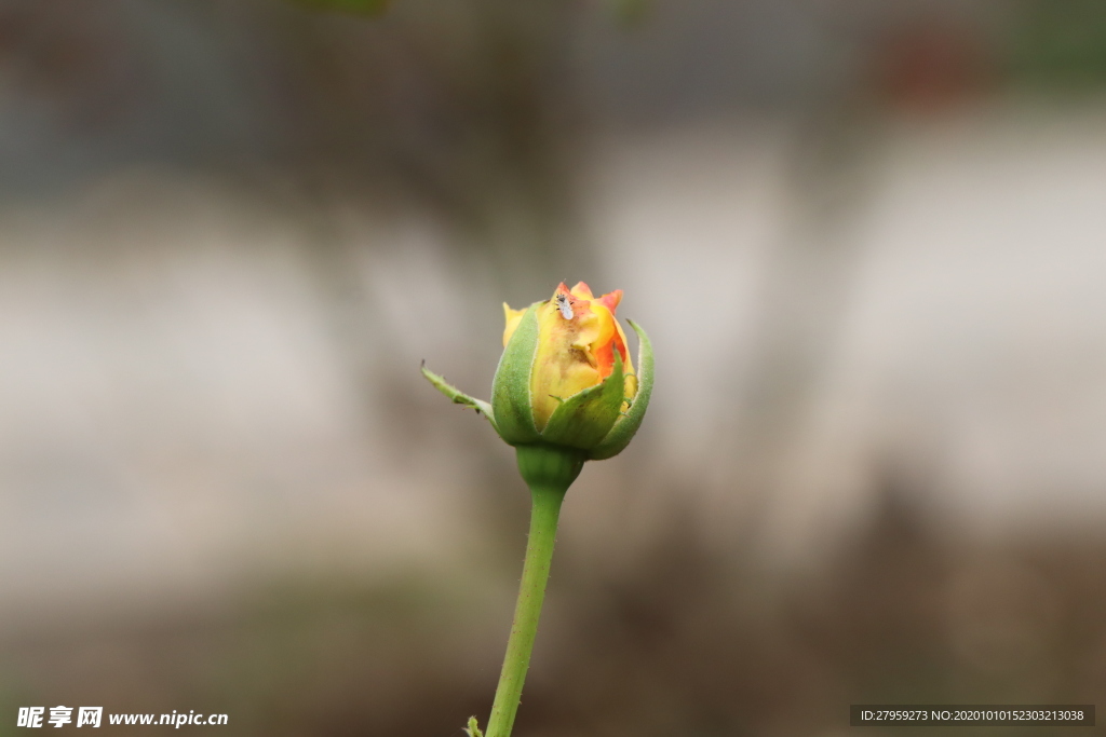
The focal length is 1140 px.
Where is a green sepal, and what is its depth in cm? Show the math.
Location: (635, 407)
Edges: (611, 456), (648, 336)
Size in pixels = √((648 - 611)² + (456 - 336)²) = 126 px
Physical size ≈ 1.5 cm
Depth = focal length · physical size / size in pixels = 1140 · 1.5 / 126 = 13.6 cm
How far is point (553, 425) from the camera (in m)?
0.138
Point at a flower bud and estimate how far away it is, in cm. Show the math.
Location: (566, 377)
Edges: (449, 397), (650, 359)
Size in pixels = √((650 - 449)² + (397 - 359)²) = 205 px
Physical size ≈ 2.5 cm
Depth = focal length · physical size / size in pixels = 1140 · 2.5 / 205 = 13.9 cm
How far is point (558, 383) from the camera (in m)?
0.141
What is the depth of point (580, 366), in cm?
14.1
